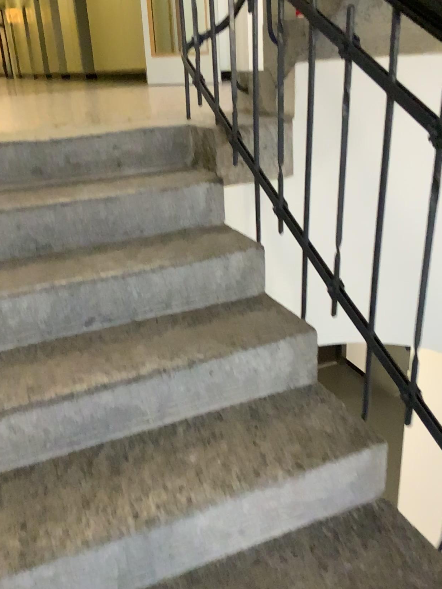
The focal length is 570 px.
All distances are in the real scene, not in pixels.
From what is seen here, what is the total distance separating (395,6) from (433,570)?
109 centimetres

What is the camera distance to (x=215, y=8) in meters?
1.91

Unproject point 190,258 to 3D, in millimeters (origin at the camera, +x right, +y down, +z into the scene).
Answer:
(-87, -104, 1656)

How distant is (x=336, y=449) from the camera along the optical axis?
1.29 meters

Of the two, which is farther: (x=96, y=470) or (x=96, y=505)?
(x=96, y=470)

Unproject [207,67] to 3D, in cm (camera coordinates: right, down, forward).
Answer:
(-5, -79, 198)

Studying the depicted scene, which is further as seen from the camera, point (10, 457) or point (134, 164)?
point (134, 164)

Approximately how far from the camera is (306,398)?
4.91 ft

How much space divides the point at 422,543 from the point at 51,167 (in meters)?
1.57

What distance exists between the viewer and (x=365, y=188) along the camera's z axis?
219 centimetres

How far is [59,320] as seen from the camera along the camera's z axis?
1.50 meters

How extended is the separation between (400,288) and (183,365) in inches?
57.9

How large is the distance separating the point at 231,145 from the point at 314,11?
0.58 meters

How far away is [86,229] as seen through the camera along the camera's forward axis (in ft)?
5.76

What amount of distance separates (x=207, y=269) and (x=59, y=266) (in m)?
0.42

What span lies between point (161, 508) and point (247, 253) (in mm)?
819

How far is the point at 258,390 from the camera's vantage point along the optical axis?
1459 millimetres

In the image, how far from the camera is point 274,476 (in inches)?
48.0

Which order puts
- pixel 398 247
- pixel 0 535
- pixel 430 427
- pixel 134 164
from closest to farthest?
1. pixel 0 535
2. pixel 430 427
3. pixel 134 164
4. pixel 398 247

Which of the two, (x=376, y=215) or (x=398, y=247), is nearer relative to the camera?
(x=376, y=215)

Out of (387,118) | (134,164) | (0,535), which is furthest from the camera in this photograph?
(134,164)

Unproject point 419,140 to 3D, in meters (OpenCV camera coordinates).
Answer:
(0.79, -0.62, 2.28)

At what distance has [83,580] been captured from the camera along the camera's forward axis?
3.51 ft
